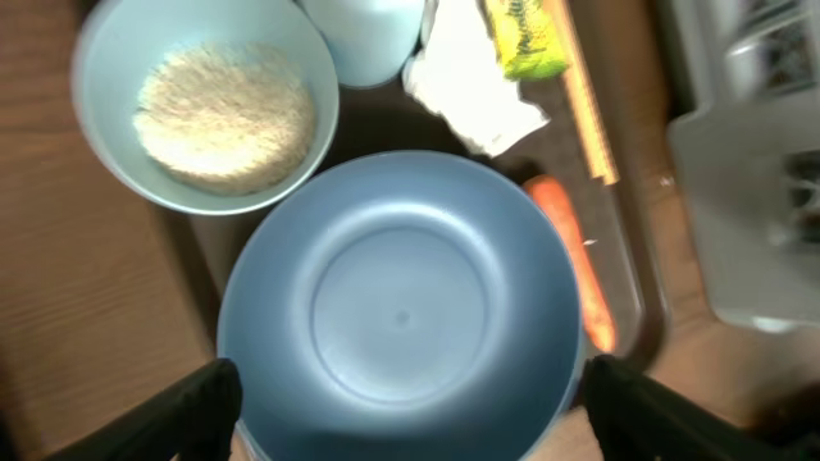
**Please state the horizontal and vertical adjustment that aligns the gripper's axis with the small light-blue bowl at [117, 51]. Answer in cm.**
It's 14.5 cm left and 6.2 cm up.

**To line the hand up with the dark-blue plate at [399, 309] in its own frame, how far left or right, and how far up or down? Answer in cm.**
It's 0.9 cm left and 9.3 cm down in the gripper's frame.

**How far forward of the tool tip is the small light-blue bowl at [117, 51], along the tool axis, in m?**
Something like 0.149 m.

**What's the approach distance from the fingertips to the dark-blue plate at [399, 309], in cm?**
15.1 cm or so.

